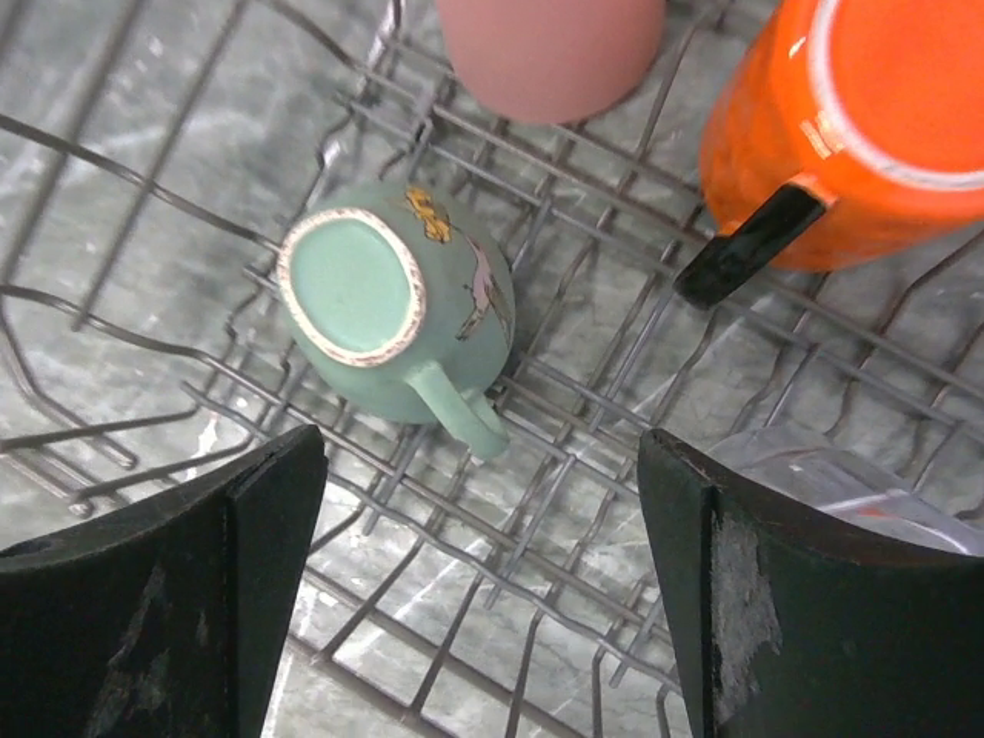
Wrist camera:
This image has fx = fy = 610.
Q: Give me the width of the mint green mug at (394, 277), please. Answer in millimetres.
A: Roughly 78 mm.
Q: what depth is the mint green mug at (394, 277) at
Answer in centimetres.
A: Looks like 17.9 cm.
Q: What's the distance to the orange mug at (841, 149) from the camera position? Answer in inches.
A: 5.8 in or so.
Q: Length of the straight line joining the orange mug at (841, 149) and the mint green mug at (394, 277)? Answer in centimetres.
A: roughly 12.3 cm
